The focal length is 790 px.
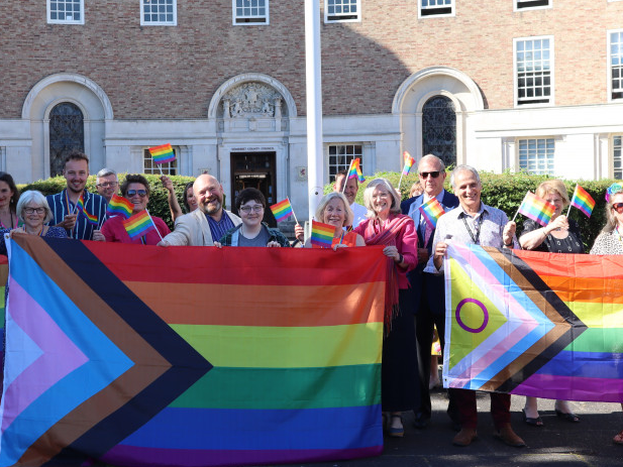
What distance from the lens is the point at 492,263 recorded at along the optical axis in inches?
245

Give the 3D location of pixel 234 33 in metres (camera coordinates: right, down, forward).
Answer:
(-2.69, -7.02, 27.55)

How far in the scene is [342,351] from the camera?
585 cm

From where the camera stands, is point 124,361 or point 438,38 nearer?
point 124,361

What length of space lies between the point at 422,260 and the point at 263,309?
4.74 feet

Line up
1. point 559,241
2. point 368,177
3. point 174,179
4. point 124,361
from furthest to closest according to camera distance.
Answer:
1. point 368,177
2. point 174,179
3. point 559,241
4. point 124,361

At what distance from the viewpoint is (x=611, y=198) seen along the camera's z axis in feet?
21.7

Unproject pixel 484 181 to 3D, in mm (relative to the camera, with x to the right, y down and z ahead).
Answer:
(3131, -961, 14766)

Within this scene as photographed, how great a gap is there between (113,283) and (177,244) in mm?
598

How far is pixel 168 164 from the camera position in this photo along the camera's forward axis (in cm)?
2845

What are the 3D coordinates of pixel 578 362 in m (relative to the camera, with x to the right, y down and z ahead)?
(1.96, 0.96, 6.08)

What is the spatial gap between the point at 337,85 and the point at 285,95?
6.13 feet

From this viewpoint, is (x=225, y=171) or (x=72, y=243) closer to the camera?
(x=72, y=243)

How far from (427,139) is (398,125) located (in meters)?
1.42

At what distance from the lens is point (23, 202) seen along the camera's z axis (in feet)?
20.5

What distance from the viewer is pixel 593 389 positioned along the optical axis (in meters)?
6.04

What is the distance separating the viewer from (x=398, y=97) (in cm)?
2778

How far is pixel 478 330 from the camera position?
6.17 m

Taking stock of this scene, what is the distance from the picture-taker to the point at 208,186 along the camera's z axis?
6425 millimetres

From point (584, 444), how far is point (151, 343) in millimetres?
3397

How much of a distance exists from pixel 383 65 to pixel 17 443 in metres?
24.1

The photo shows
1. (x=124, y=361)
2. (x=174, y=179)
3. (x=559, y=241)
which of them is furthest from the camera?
(x=174, y=179)

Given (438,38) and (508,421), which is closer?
(508,421)
